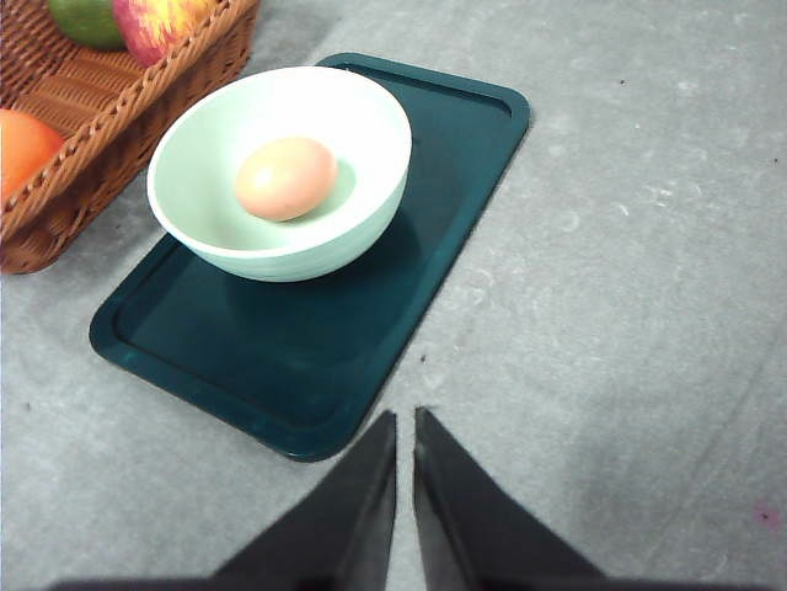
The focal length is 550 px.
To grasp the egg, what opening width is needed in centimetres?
A gripper closing on the egg needs an opening of about 5.8 cm.
